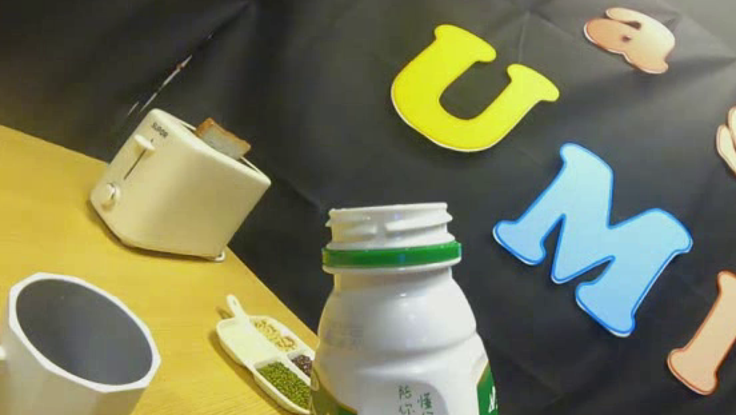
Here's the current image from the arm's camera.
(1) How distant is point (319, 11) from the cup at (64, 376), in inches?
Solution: 51.2 in or so.
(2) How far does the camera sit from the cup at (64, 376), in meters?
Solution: 0.120 m from the camera.
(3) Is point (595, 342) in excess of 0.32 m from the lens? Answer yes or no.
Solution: yes
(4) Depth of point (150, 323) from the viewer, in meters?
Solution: I'd estimate 0.395 m.
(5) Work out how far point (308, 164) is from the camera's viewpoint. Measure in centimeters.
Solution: 101.5 cm from the camera.
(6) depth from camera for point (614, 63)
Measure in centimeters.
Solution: 93.5 cm or so.
